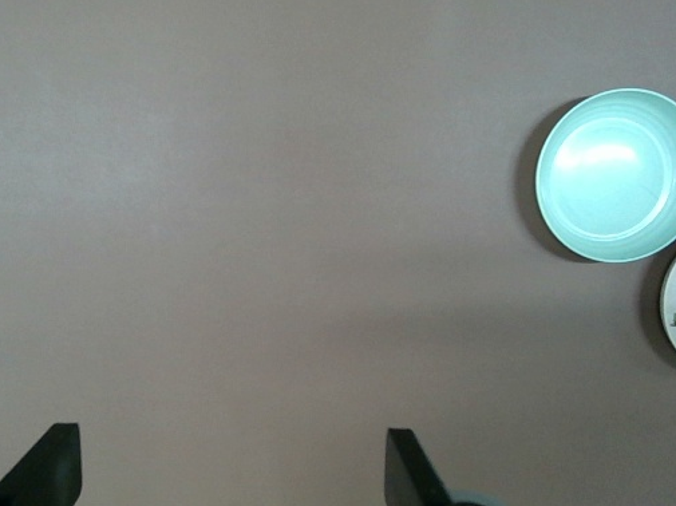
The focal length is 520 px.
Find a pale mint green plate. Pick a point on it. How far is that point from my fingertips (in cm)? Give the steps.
Where the fingertips would meet: at (234, 453), depth: about 16.4 cm
Pale mint green plate: at (616, 173), depth: about 60.7 cm
Forward = object depth - fingertip depth = 60.7 - 16.4 = 44.3 cm
Right of the fingertips: about 42.3 cm
Down from the fingertips: about -16.2 cm
Distance = sqrt(forward^2 + right^2 + down^2) = sqrt(44.3^2 + 42.3^2 + (-16.2)^2) = 63.4 cm
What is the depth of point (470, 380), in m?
0.645
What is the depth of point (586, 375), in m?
0.644
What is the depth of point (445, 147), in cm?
61.3
